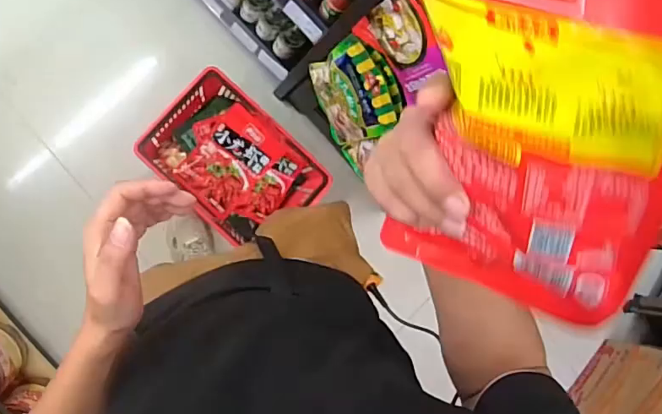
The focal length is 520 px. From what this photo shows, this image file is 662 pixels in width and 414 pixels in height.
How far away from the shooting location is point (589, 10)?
174 millimetres

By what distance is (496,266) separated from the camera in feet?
1.03

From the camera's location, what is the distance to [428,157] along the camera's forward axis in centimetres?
28.6

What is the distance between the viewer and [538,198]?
0.812ft

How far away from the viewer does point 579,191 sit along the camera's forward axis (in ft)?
0.76

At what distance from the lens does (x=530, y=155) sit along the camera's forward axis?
0.23 meters

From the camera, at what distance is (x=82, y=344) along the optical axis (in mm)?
385

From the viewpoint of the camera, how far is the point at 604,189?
0.729 ft

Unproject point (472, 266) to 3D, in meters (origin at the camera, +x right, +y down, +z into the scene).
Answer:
(0.094, 0.040, 0.331)

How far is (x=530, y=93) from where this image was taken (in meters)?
0.21
